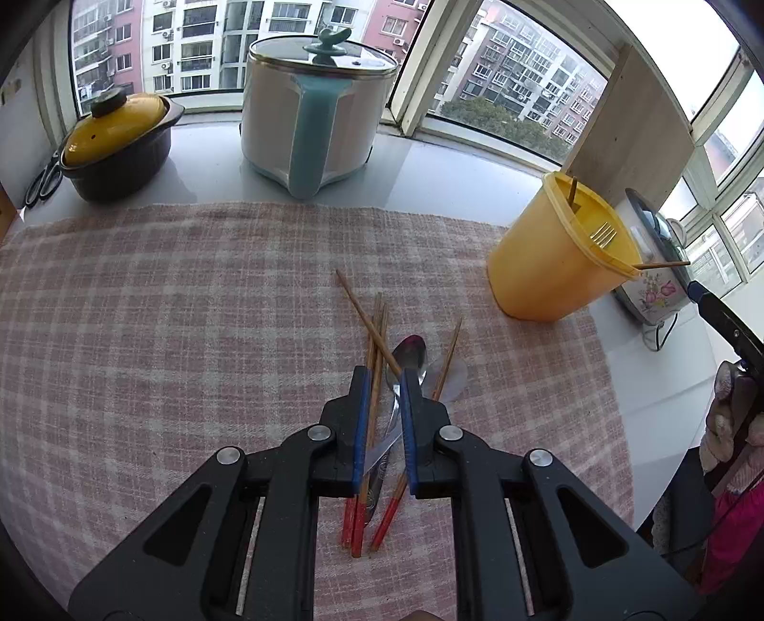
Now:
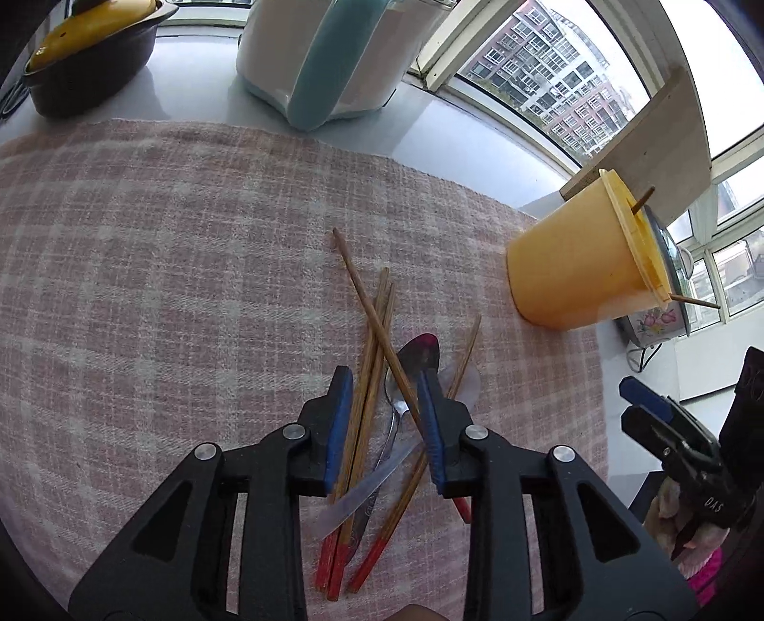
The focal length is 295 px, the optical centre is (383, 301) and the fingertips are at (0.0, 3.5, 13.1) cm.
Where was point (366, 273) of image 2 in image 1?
[364, 298]
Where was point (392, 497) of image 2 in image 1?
[400, 464]
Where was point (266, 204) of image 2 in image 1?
[285, 259]
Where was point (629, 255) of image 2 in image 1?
[570, 241]
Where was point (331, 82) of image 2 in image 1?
[315, 159]
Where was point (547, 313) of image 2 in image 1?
[528, 308]
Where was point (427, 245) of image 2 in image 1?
[411, 270]
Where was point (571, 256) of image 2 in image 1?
[530, 255]
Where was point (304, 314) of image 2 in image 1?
[321, 331]
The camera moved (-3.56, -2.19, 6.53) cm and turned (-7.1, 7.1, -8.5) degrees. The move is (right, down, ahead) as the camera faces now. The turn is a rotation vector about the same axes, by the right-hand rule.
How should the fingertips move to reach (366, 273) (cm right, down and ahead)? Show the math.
Match in image 1: (364, 298)
Lens distortion: small
Without the rotation = (364, 298) rotated by (7.1, -7.1, 8.5) degrees = (330, 255)
Parallax in x = 330 - 366 = -36 px
Pixels from centre = 330 - 383 = -53 px
Depth = (focal length · move right - pixels from centre · move ahead) / parallax = (295 · (-3.56) - (-53) · 6.53) / (-36) = (-1050.2 - (-346.09)) / (-36) = -704.11 / (-36) = 19.6 cm
Right of the camera = (x - centre x) · depth / focal length = (366 - 383) · 19.6 / 295 = -1.1 cm
Down from the camera = (y - centre y) · depth / focal length = (273 - 301) · 19.6 / 295 = -1.9 cm
From the fingertips = (right, down, depth) - fingertips = (-1.1, -1.9, 19.6) - (0.0, 3.5, 13.1) = (-1.1, -5.4, 6.5) cm
Is that point where the fingertips would close? no
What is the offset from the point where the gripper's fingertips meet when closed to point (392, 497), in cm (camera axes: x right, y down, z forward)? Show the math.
Match in image 1: (400, 464)
Lens distortion: too large to triangulate
Estimated depth ≈ 15.6 cm
Right of the camera ≈ 0.5 cm
Down from the camera ≈ 12.3 cm
From the fingertips = (right, down, depth) - fingertips = (0.5, 12.3, 15.6) - (0.0, 3.5, 13.1) = (0.5, 8.8, 2.5) cm
Is that point where the fingertips would close? no
